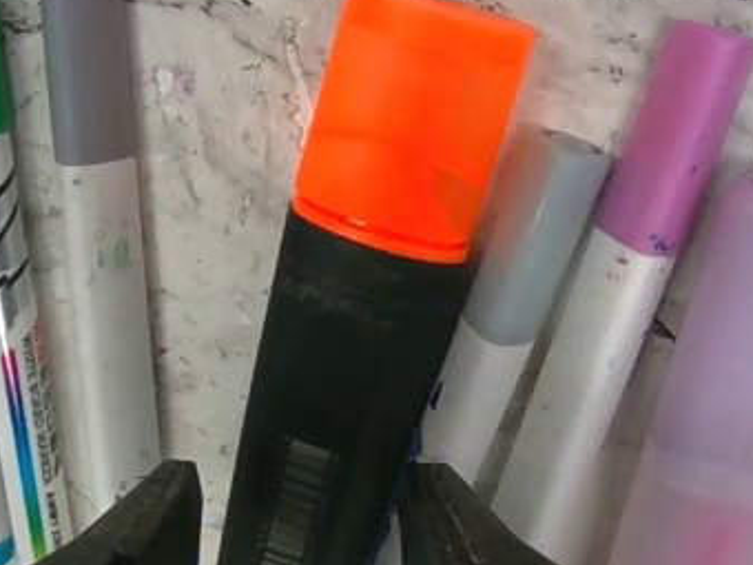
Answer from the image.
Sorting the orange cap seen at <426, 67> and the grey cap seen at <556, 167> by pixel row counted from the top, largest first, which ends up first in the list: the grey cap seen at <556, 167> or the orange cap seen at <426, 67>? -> The grey cap.
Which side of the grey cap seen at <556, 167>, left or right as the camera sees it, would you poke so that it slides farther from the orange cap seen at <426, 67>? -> Left.
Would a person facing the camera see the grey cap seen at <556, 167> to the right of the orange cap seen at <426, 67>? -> No.
